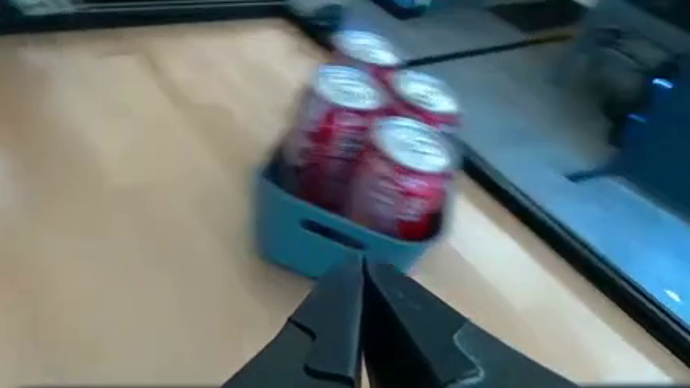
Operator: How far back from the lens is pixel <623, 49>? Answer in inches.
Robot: 123.7 in
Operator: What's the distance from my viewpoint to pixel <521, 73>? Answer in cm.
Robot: 309.2 cm
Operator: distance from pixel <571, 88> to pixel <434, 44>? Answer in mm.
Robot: 863 mm
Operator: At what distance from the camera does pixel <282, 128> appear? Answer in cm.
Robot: 52.9 cm
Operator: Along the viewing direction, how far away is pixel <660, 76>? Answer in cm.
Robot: 262.5 cm
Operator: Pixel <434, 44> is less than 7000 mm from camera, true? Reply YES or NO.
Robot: YES
